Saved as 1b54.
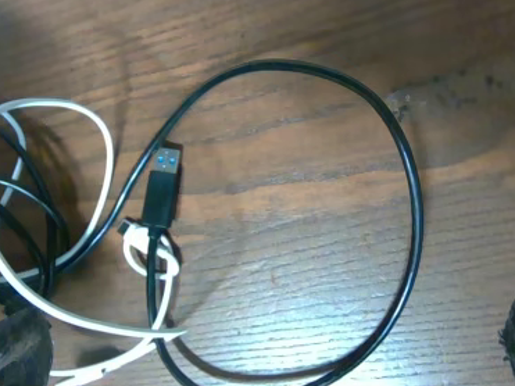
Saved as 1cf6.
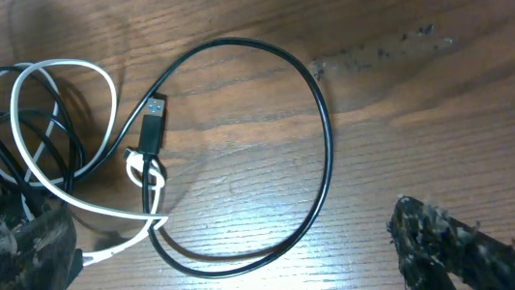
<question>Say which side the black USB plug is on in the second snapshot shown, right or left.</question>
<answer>Left.</answer>
